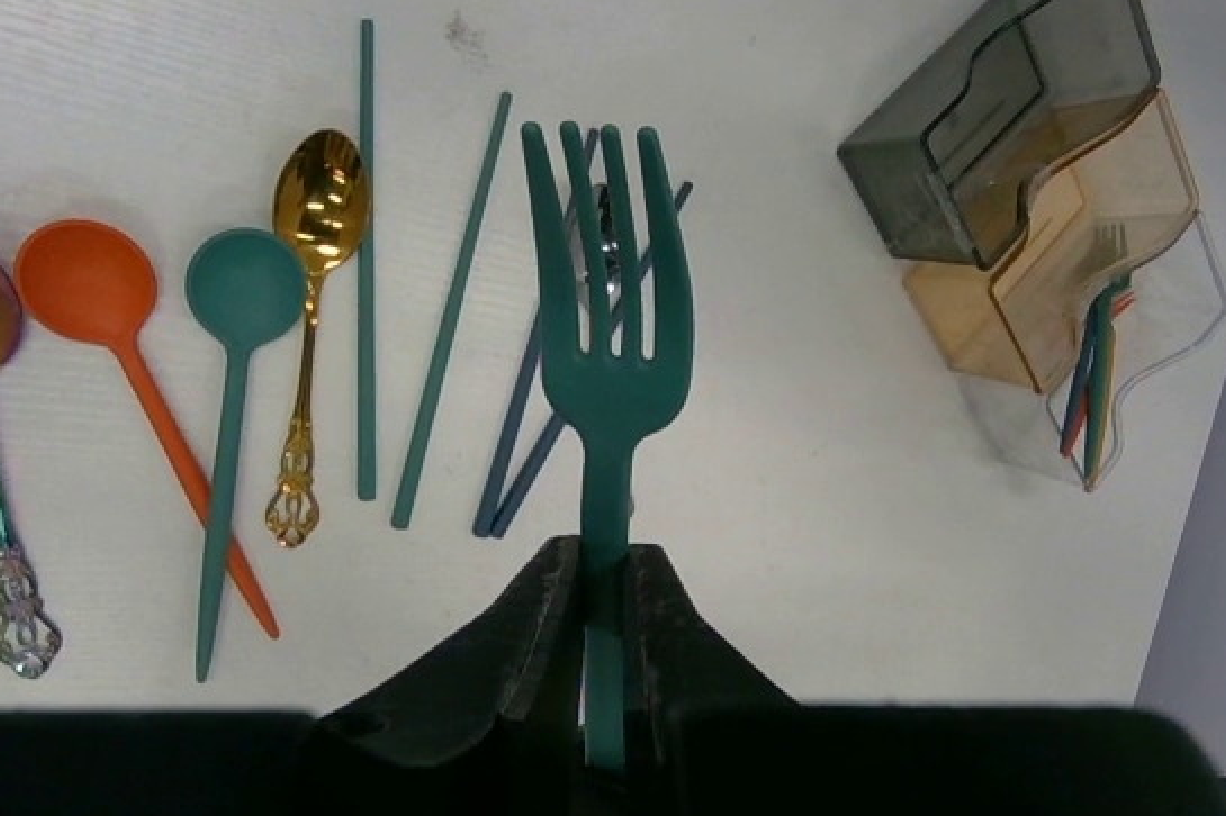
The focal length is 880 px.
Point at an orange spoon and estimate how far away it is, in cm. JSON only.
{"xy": [86, 277], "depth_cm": 29.2}
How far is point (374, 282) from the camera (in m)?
0.351
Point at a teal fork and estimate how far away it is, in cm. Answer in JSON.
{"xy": [619, 399], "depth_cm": 12.9}
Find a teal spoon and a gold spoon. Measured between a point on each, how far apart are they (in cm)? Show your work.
Teal spoon: pixel (246, 275), depth ≈ 31.6 cm
Gold spoon: pixel (320, 198), depth ≈ 31.6 cm
Difference in the image plane ≈ 3.9 cm
Depth difference = 31.6 − 31.6 = 0.0 cm
Straight-line distance = √(difference in the image plane² + depth difference²) = √(3.9² + 0.0²) = 3.9 cm
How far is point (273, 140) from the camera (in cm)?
32.2
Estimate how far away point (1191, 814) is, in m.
0.031
